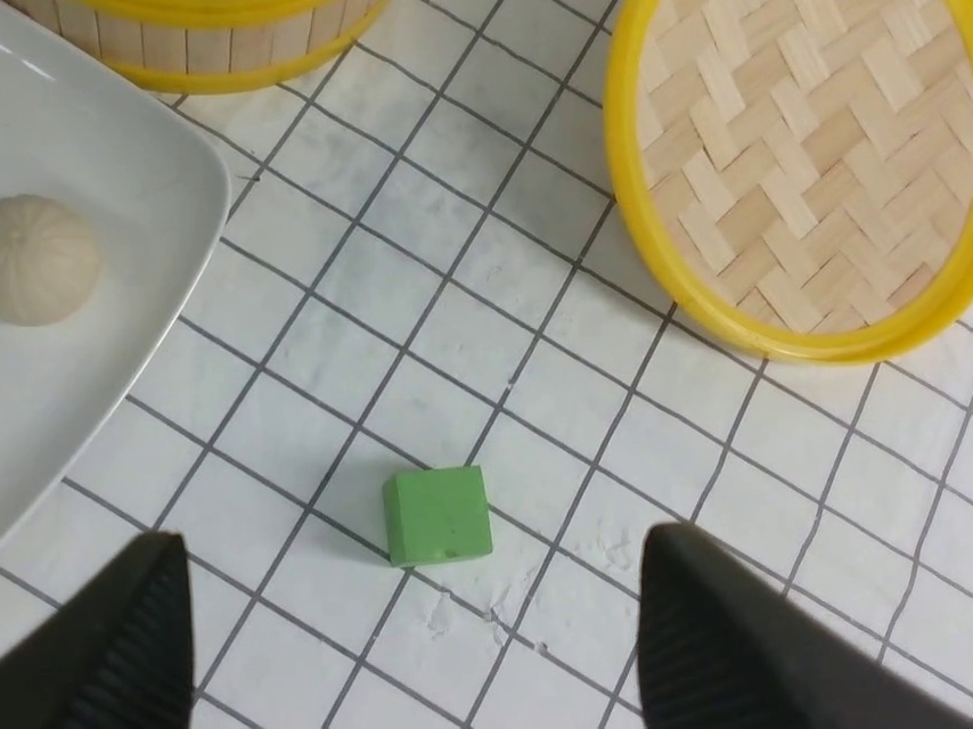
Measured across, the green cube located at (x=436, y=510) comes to 3.9 centimetres.
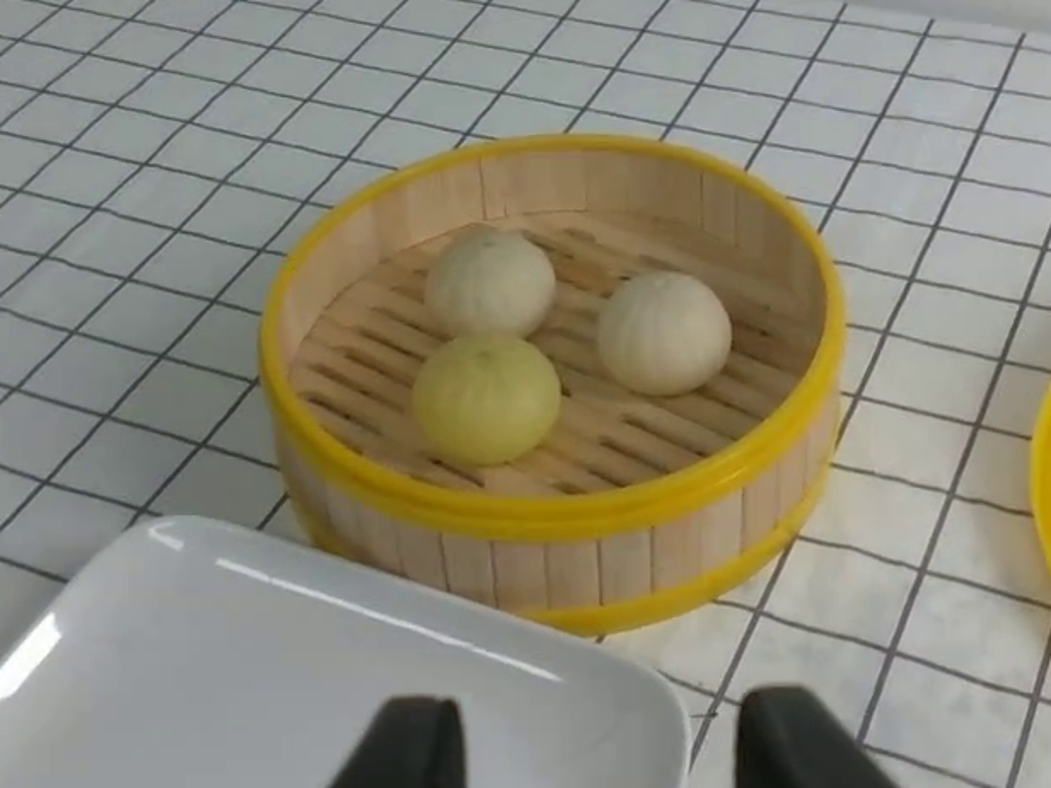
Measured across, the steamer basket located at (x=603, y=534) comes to 22.8 centimetres.
